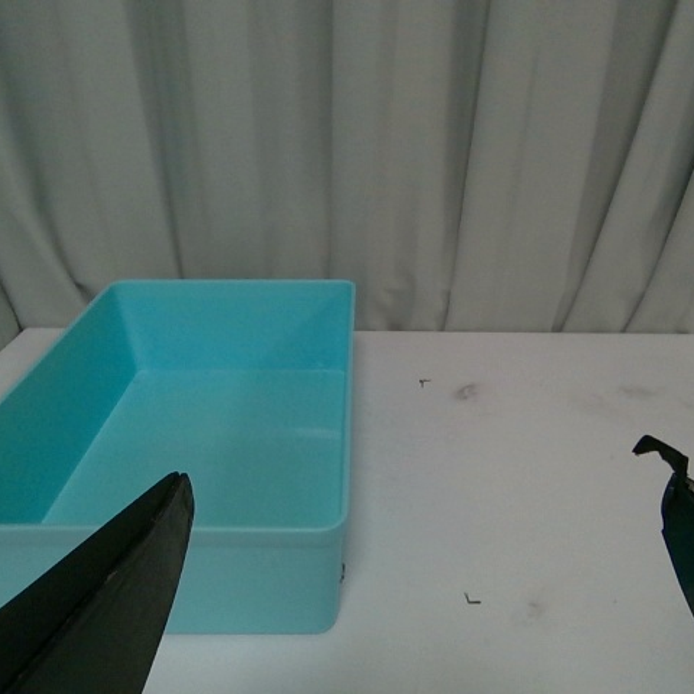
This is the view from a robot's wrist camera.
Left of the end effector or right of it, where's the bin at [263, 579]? Left
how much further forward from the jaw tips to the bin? Around 13.8 centimeters
